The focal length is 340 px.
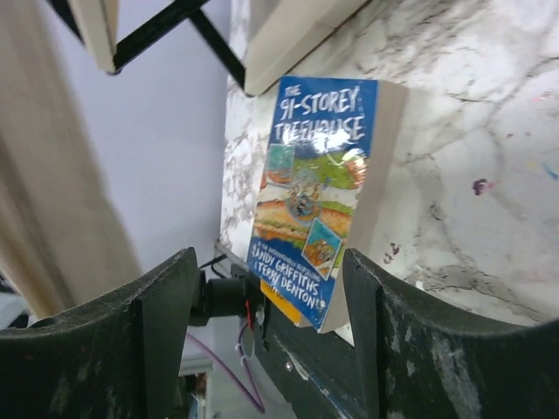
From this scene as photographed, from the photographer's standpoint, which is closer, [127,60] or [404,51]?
[404,51]

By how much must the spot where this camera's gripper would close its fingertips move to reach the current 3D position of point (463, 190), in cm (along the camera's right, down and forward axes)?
(11.2, -3.2, 5.0)

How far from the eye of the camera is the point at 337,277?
0.865ft

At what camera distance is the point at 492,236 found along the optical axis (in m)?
0.181

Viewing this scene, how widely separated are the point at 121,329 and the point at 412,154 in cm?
21.3

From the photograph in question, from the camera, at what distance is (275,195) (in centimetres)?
33.1

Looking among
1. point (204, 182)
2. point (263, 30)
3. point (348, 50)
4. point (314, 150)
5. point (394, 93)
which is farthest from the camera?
point (204, 182)

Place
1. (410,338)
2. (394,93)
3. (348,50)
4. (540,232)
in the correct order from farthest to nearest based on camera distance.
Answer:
(348,50) > (394,93) > (540,232) > (410,338)

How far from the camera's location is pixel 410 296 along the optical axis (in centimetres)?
9.0

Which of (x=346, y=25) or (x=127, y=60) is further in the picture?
(x=127, y=60)

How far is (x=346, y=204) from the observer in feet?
0.840

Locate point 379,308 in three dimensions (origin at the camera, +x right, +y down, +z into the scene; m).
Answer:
(0.026, 0.026, 0.093)

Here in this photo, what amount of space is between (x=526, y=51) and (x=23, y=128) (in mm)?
220

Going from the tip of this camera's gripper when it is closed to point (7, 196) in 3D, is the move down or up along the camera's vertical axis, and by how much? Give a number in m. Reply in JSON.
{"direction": "up", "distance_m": 0.025}

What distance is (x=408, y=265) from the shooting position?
0.238m

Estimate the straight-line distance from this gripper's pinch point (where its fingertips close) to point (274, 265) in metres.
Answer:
0.187

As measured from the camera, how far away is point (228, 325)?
687 mm

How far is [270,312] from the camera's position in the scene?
1.574ft

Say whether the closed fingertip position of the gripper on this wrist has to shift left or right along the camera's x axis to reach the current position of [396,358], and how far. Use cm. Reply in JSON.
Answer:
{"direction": "right", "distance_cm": 3.3}

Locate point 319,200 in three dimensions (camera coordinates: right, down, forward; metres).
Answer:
(0.030, -0.010, 0.281)

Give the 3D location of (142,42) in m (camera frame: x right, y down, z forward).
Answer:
(-0.190, -0.232, 0.462)

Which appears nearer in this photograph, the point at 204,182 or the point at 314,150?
the point at 314,150

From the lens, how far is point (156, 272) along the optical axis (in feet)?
0.377

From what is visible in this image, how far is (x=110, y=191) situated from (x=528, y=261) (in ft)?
2.510

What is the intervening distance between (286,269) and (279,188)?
0.077m

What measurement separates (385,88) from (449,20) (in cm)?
5.4

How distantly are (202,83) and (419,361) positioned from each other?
2.709ft
